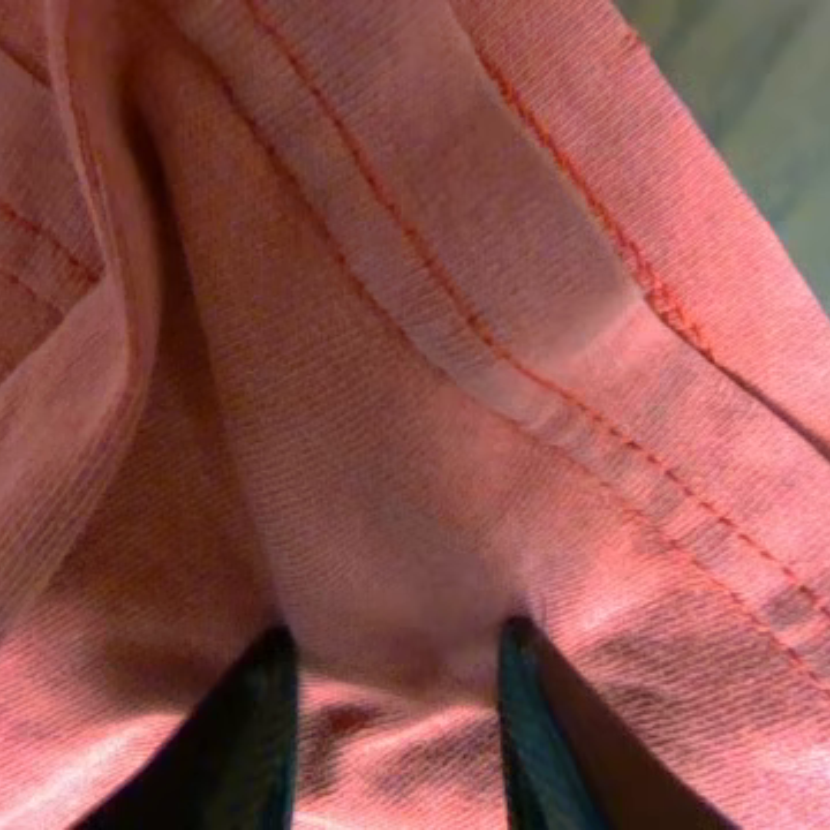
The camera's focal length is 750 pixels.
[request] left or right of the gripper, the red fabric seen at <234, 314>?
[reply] left
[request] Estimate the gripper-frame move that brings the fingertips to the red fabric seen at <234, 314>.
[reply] left: 1.7 cm, up: 4.7 cm, forward: 0.6 cm
